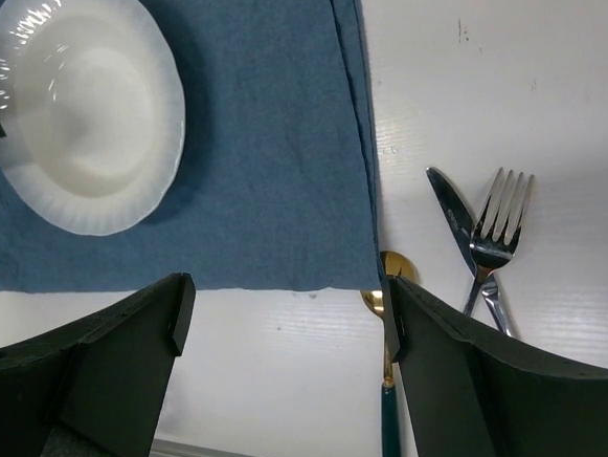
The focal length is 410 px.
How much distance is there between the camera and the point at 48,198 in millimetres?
376

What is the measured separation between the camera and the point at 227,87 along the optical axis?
0.315 m

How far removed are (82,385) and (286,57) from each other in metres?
0.264

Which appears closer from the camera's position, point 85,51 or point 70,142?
point 85,51

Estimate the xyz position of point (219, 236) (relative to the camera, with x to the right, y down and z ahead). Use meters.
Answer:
(-0.072, 0.007, 0.349)

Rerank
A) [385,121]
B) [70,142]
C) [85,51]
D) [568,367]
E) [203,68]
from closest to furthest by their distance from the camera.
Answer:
[568,367], [385,121], [203,68], [85,51], [70,142]

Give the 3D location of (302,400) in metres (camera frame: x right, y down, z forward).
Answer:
(-0.001, 0.152, 0.360)

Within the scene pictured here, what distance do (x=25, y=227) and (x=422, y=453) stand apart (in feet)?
1.583

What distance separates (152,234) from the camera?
0.377 m

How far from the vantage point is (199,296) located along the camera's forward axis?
37.9cm

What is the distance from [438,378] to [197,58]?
303 mm

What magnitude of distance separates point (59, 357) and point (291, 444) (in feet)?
1.148

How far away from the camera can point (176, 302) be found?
139 mm

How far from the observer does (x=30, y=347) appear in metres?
0.082

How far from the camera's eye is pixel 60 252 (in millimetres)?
433

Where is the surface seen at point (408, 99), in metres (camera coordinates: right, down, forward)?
(0.069, -0.086, 0.272)

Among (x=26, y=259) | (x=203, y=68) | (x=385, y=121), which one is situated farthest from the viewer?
(x=26, y=259)

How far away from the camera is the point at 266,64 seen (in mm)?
299

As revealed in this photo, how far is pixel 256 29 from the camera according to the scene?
29.6 cm

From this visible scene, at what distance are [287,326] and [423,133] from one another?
0.621ft

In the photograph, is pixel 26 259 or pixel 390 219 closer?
pixel 390 219

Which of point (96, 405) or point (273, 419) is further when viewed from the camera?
point (273, 419)

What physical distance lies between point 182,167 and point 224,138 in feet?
0.164
